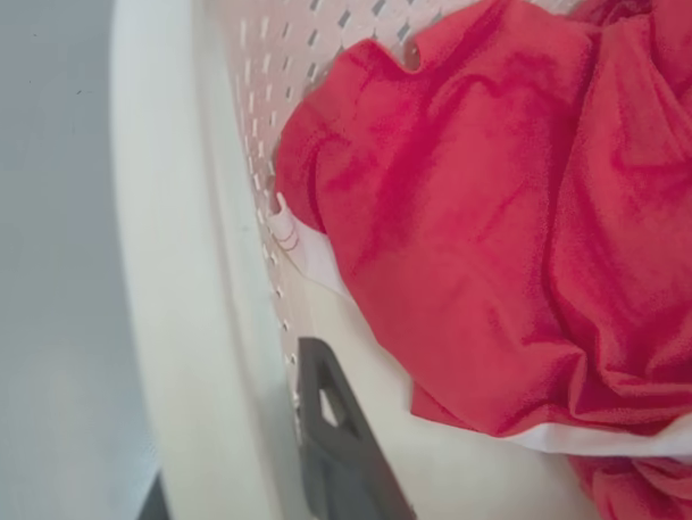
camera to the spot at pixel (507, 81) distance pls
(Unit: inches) 8.5 in.
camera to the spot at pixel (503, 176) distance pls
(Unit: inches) 8.3 in.
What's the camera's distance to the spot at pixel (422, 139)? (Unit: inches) 8.4 in.
